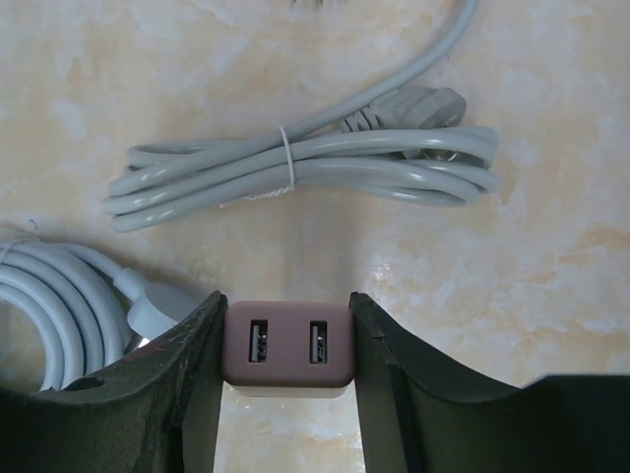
Between the surface at x=166, y=266 and the surface at x=461, y=388, the nearer to the camera turns out to be the surface at x=461, y=388.
Between the surface at x=43, y=84 and the surface at x=114, y=146, the distance is 5 cm.
Checking the surface at x=43, y=84 against the surface at x=371, y=147, the farther from the camera turns out to be the surface at x=43, y=84.
